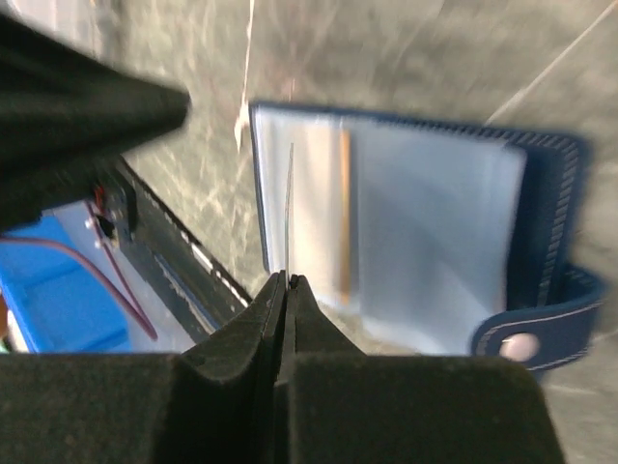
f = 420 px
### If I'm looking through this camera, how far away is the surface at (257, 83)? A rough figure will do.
about 22 cm

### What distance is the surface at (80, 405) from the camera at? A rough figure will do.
about 3 cm

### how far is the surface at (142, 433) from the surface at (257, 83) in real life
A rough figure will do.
about 21 cm

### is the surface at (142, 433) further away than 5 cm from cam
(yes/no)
no

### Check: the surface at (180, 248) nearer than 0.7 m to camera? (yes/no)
yes

